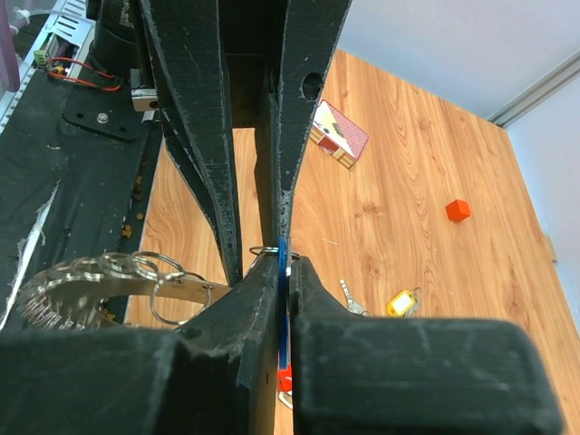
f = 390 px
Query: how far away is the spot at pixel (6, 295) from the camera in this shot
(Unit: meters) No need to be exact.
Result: Roughly 0.30m.
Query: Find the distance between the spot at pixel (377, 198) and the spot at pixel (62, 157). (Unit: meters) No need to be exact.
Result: Roughly 0.38m.
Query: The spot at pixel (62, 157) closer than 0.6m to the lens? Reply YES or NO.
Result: YES.
